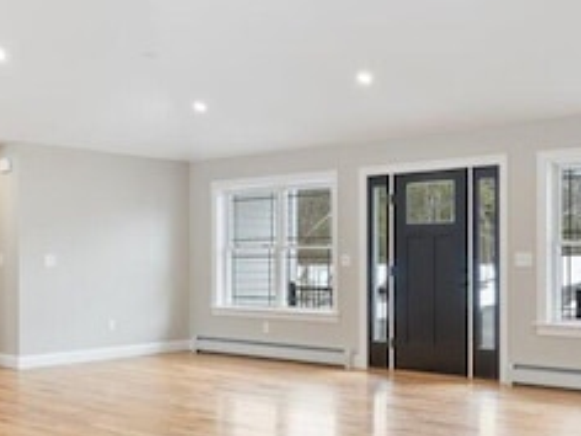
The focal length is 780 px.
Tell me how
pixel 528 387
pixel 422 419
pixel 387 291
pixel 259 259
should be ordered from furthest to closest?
pixel 259 259
pixel 387 291
pixel 528 387
pixel 422 419

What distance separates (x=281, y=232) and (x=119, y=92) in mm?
2563

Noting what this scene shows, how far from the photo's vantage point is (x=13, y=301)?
342 inches

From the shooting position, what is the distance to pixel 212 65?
7.18 m

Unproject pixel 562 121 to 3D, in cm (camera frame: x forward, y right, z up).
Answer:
(688, 245, 86)

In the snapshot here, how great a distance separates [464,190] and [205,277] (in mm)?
3810

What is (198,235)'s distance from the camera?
1012cm

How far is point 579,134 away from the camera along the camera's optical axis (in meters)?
6.77

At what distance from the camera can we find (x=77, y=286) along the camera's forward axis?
29.9 ft

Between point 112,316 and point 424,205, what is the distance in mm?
3975

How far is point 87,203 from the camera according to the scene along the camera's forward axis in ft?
30.4

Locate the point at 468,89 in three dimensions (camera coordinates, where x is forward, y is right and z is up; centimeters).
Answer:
(669, 155, 109)

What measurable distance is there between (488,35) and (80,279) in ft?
18.0

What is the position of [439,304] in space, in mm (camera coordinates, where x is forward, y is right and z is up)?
(7699, 1505, -870)

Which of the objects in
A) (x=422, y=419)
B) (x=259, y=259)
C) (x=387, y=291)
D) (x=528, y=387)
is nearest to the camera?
(x=422, y=419)

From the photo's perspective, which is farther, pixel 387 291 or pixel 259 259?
pixel 259 259

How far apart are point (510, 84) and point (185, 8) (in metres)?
2.69

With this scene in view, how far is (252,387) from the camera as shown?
7047mm

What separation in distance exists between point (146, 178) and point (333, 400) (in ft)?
14.7

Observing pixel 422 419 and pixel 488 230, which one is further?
pixel 488 230

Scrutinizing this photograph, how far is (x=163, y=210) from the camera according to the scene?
10.00 metres

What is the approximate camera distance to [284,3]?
5.94 m

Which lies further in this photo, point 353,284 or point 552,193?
point 353,284
